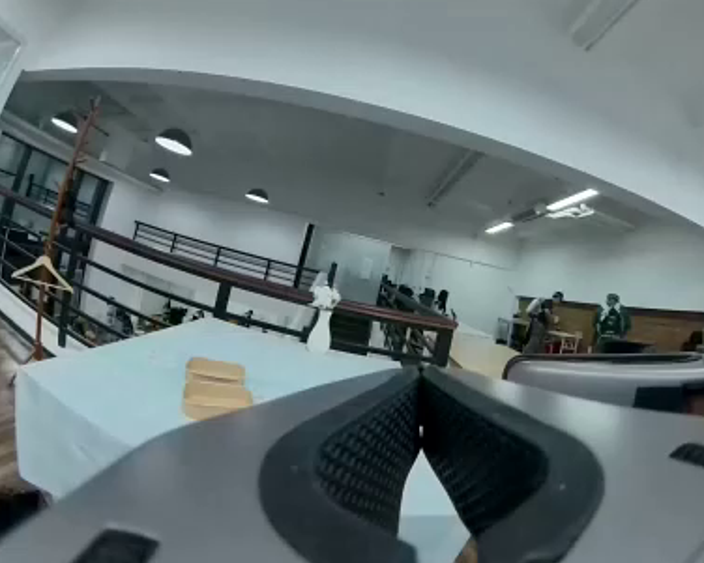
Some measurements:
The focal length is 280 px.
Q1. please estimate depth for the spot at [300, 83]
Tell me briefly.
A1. 1.46 m from the camera.

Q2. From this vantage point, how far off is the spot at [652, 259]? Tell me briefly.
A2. Somewhere near 2.69 m.

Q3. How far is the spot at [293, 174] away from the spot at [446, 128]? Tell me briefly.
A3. Around 5.26 m, point to point.

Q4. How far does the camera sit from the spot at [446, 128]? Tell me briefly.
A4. Around 1.46 m.

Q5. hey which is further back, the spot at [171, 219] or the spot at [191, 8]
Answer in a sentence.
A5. That would be the spot at [171, 219].

